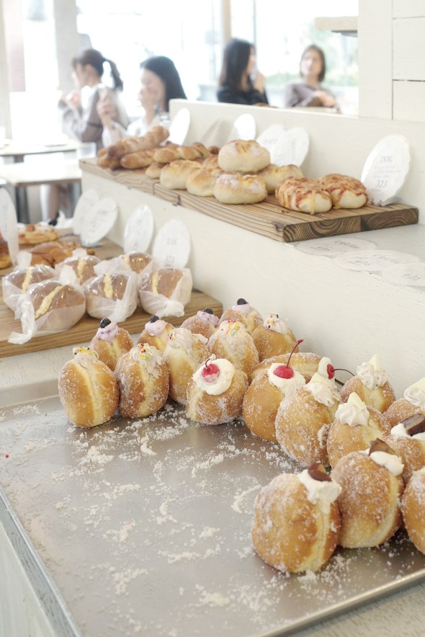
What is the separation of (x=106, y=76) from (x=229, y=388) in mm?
4912

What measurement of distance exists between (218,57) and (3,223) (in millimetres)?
4967

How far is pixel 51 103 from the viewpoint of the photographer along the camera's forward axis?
626 cm

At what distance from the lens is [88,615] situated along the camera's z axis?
86 cm

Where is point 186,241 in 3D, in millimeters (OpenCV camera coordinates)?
(-63, -192, 1975)

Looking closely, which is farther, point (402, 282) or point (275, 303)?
point (275, 303)

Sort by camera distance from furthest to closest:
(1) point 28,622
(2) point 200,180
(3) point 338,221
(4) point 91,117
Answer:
(4) point 91,117 → (2) point 200,180 → (3) point 338,221 → (1) point 28,622

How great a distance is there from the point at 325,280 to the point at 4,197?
1.14 metres

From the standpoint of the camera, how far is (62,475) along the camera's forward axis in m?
1.15

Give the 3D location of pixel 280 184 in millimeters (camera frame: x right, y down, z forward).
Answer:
(156, -308, 1810)

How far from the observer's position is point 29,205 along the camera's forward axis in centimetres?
600

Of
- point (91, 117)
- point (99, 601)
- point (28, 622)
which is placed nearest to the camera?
point (99, 601)

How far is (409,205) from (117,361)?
72 cm

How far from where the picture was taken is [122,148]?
2469 millimetres

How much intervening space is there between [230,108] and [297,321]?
1131 millimetres

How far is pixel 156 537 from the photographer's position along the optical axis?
39.1 inches

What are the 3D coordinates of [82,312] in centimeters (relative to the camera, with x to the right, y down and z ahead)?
(-29, -2, 179)

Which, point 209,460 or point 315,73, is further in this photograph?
point 315,73

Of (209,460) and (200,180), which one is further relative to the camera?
(200,180)

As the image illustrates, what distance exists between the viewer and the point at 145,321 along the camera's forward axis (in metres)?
1.79

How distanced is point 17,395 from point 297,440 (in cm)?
55

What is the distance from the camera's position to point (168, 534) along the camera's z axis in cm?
100

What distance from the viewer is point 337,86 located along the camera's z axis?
7066 mm
